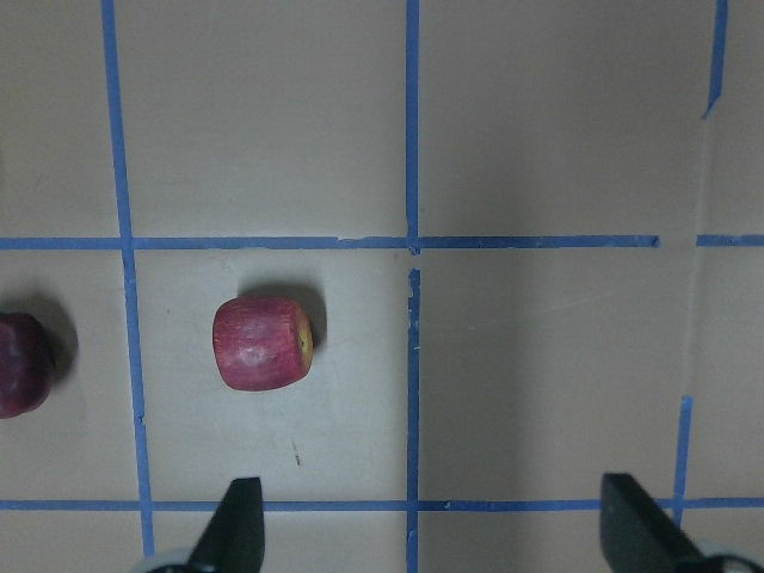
The axial distance from the jaws to the red apple is 248 millimetres.
The arm's lateral step to align the jaws with the red apple is 104 millimetres left.
